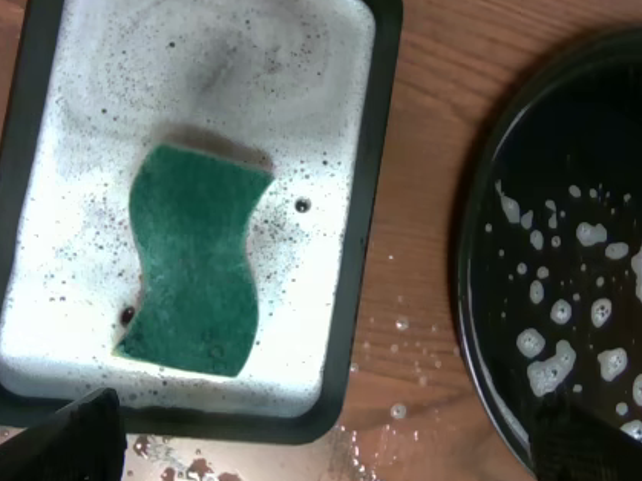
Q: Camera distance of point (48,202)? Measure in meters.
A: Around 0.261m.
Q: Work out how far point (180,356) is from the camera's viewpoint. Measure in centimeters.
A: 25.6cm.
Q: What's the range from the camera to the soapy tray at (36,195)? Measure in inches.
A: Roughly 10.2in from the viewpoint.
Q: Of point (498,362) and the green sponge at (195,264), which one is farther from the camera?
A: Point (498,362) is the farther one.
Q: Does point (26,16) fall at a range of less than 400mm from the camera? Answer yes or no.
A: Yes
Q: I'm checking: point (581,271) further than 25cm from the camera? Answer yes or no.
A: Yes
